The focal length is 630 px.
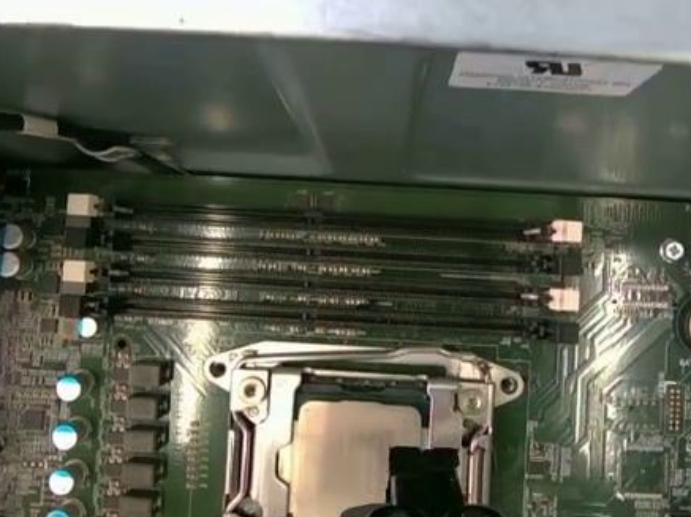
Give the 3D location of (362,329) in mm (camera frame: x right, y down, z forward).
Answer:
(6, 23, 203)

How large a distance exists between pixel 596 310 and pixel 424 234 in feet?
0.202

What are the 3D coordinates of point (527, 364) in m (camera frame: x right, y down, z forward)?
(0.059, 0.034, 0.202)

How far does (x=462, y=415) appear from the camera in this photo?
197 mm

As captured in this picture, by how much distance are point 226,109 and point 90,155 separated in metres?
0.069

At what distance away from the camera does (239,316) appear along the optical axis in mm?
204

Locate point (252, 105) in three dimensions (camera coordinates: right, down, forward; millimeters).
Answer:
(-19, -32, 129)

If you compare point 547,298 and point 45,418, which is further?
point 45,418

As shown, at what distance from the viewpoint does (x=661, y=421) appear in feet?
0.654

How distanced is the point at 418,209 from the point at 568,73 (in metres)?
0.112

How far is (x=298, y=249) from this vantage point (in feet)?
0.671

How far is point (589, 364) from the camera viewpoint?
20.1cm

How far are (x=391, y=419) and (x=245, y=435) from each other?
0.151 feet

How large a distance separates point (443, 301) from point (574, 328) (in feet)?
0.136

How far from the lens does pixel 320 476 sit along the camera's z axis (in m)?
0.197

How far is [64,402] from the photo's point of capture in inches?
8.20

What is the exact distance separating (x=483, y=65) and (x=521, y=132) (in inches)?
1.70

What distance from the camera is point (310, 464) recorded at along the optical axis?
0.648ft

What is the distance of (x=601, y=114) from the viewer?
11.4cm
